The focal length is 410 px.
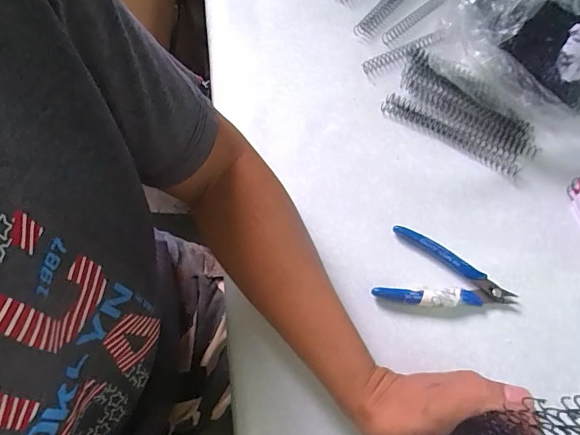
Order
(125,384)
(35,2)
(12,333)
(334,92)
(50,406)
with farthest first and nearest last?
(334,92) → (125,384) → (50,406) → (12,333) → (35,2)

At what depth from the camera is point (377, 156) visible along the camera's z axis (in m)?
0.416

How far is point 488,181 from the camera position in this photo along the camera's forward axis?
0.403 m

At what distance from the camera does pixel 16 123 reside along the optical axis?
0.611ft

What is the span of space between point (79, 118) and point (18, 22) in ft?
0.163

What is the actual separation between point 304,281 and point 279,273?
0.019 meters

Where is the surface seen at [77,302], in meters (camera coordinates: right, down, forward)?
(-0.120, 0.048, 0.241)

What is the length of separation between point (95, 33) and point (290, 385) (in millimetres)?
271

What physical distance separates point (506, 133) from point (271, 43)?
28.5 centimetres

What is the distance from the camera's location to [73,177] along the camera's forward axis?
0.222m

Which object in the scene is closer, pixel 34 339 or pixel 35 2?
pixel 35 2

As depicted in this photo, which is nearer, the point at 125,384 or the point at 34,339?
the point at 34,339

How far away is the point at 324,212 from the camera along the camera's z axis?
0.390m

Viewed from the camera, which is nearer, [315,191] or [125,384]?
[125,384]

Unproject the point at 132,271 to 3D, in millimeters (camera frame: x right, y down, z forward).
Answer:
(-102, 35, 273)

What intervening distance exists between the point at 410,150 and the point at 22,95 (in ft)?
1.104

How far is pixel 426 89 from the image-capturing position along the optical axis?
439 mm

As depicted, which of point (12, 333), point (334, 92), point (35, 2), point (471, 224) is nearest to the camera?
point (35, 2)

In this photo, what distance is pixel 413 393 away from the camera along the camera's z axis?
10.19 inches

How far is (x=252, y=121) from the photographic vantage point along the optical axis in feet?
1.413

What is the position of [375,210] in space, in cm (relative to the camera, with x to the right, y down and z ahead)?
(8.4, -0.7, 39.3)

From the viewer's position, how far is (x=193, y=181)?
297mm

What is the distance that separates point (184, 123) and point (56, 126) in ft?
0.257
